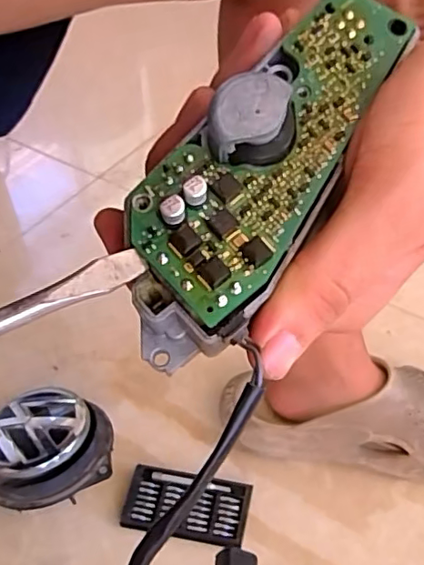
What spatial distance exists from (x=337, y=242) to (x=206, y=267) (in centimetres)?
3.5

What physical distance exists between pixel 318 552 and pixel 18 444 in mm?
314

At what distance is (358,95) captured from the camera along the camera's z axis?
163 mm

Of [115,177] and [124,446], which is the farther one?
[115,177]

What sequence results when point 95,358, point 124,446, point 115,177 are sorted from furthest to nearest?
point 115,177 → point 95,358 → point 124,446

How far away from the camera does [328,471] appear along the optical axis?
1.926ft

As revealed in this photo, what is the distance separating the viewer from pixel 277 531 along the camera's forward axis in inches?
21.10

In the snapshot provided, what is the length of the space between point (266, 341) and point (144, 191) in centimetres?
5.1

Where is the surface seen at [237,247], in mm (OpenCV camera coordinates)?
(7, -8, 148)

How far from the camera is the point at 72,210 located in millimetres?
907

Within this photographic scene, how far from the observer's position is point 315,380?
534 mm

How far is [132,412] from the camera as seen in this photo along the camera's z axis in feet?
2.090

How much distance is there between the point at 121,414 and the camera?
636mm

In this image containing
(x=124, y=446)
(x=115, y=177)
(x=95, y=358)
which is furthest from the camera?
(x=115, y=177)

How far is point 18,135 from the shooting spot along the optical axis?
107.9 cm

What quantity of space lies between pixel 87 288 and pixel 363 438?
1.557 feet

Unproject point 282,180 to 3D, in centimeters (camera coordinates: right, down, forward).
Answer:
(1.9, -2.6, 15.5)

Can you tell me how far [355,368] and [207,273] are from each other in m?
0.420

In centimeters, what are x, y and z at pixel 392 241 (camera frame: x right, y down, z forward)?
(4.7, -1.0, 14.6)

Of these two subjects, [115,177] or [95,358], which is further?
[115,177]

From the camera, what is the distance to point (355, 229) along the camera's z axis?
145 millimetres

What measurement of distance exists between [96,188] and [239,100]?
2.699ft
